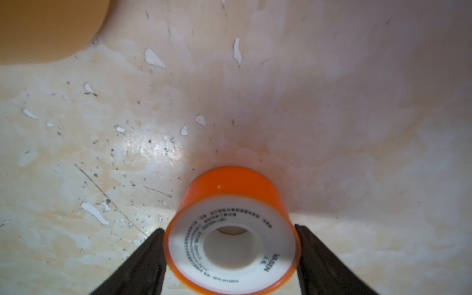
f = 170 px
Input: How far from the camera would you say the orange spool at (229, 189) is, in inches? Round it. Leave out the unit.
Output: 3
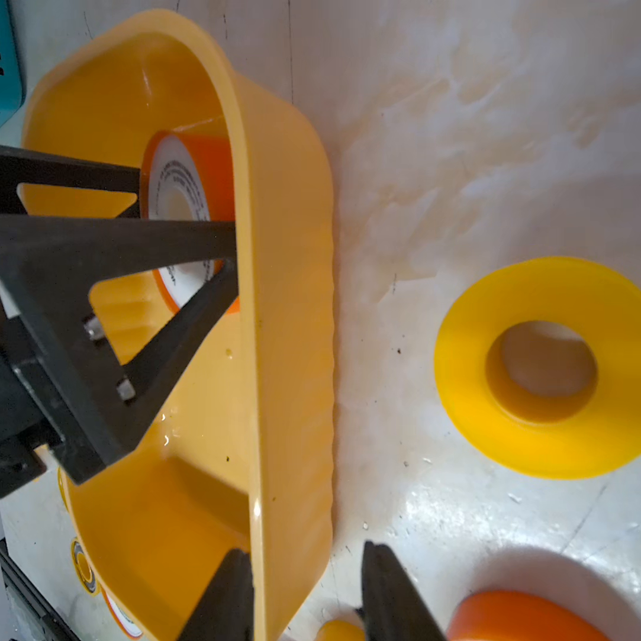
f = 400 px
Input: How far from the camera would you say the plain yellow spool at (552, 369) is, in inches? Round it. Leave out the unit.
Output: 5
